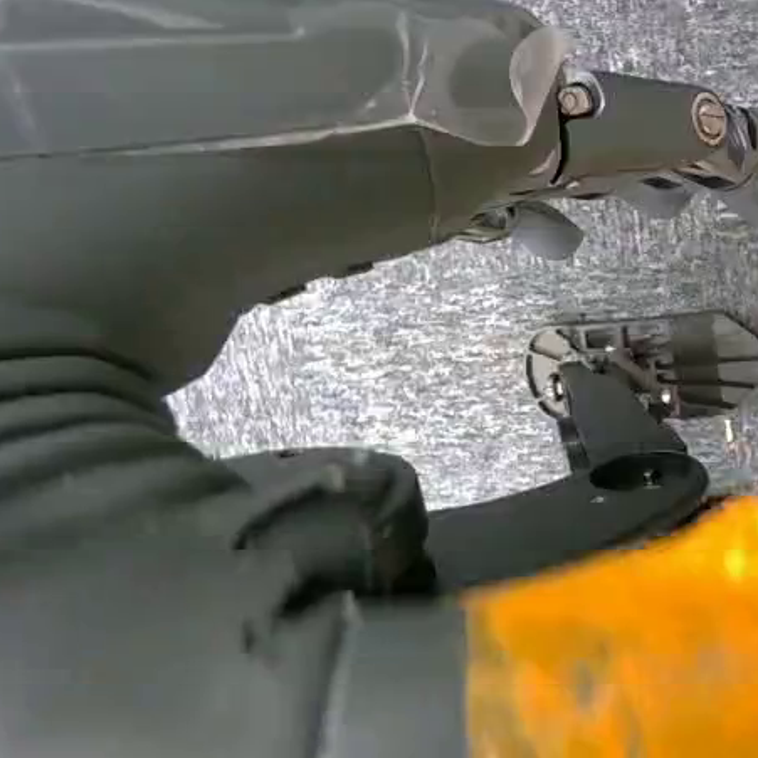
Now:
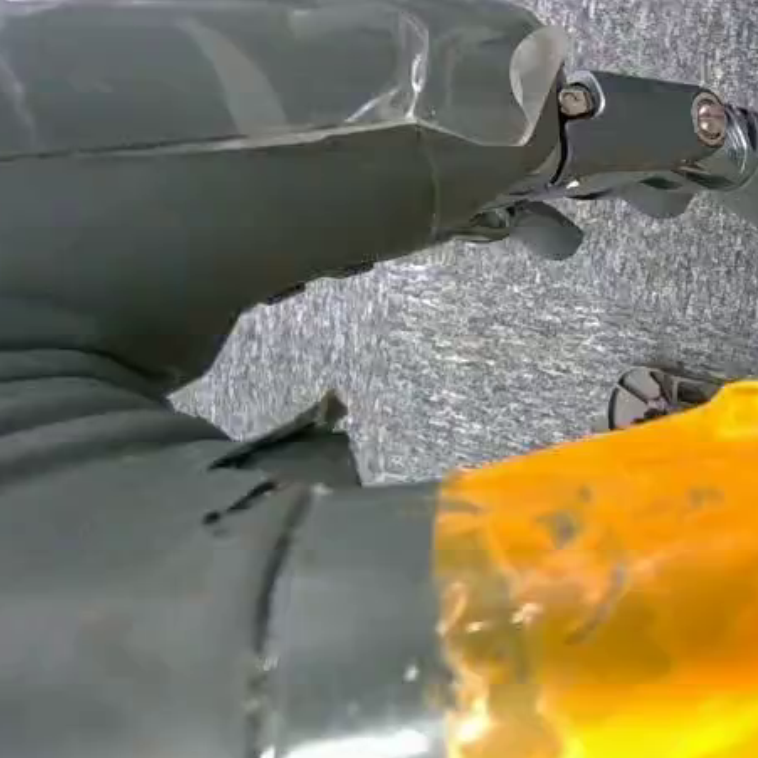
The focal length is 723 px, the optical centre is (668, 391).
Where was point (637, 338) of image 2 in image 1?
[536, 303]
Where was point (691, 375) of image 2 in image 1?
[595, 322]
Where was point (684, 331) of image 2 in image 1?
[578, 283]
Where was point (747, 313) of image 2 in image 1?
[629, 250]
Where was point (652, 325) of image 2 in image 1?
[547, 286]
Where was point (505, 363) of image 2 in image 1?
[419, 365]
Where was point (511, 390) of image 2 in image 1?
[433, 388]
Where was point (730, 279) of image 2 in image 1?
[605, 222]
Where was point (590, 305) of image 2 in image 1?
[484, 284]
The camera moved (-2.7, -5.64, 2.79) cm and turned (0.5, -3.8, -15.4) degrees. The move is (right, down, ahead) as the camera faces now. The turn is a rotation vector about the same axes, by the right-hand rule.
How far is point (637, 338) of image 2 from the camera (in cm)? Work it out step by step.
Match in image 1: (536, 303)
Lens distortion: small
Without the rotation = (536, 303) rotated by (-0.5, 3.8, 15.4) degrees = (611, 285)
Shift in y = 285 - 338 = -53 px
Pixels from centre = 285 - 391 = -106 px
Depth = (focal length * move down - pixels from centre * move ahead) / shift = (723 * (-5.64) - (-106) * 2.79) / (-53) = (-4077.72 - (-295.74)) / (-53) = -3781.98 / (-53) = 71.4 cm
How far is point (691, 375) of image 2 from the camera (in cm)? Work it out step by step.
Match in image 1: (595, 322)
Lens distortion: small
Without the rotation = (595, 322) rotated by (-0.5, 3.8, 15.4) degrees = (663, 318)
Shift in y = 318 - 375 = -57 px
Pixels from centre = 318 - 391 = -73 px
Depth = (focal length * move down - pixels from centre * move ahead) / shift = (723 * (-5.64) - (-73) * 2.79) / (-57) = (-4077.72 - (-203.67)) / (-57) = -3874.05 / (-57) = 68.0 cm
